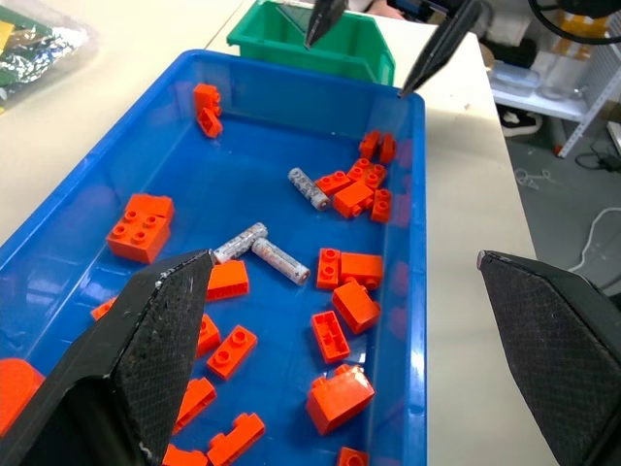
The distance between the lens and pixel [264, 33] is forty-four centimetres.
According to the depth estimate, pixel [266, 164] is thirty-five centimetres from the camera.
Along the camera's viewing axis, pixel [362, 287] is twenty-six centimetres out.
